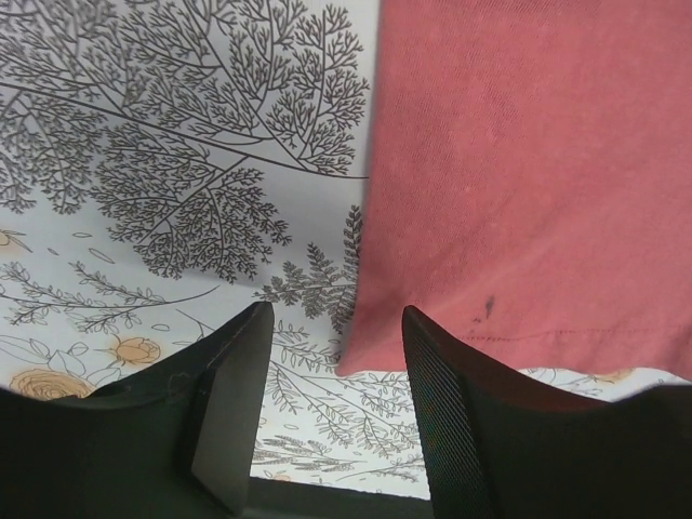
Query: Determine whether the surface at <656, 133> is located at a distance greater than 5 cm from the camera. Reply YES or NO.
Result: YES
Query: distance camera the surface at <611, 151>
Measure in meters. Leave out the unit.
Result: 0.129
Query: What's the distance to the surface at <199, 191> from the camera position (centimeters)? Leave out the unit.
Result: 13.4
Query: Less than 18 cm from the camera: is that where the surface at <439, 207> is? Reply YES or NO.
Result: YES
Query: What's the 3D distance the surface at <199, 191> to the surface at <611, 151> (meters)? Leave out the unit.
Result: 0.129
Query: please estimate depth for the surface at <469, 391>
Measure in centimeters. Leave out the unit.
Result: 7.6
